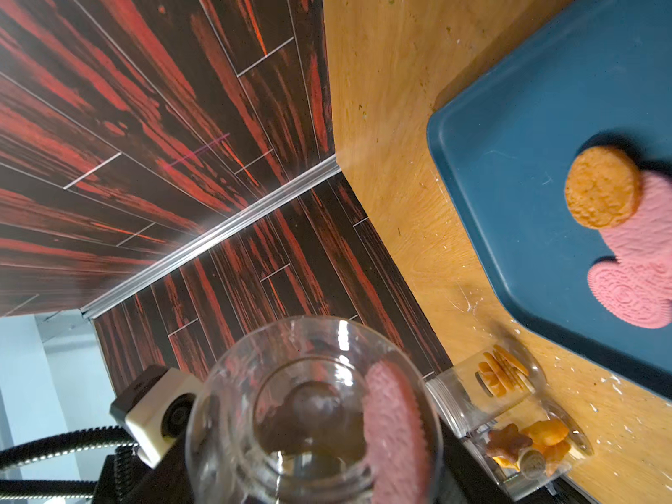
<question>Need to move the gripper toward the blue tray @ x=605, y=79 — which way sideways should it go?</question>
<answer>right</answer>
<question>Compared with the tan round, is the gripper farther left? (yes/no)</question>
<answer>yes</answer>
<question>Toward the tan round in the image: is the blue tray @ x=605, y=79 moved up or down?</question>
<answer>down</answer>
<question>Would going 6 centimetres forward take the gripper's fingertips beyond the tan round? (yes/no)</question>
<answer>no</answer>
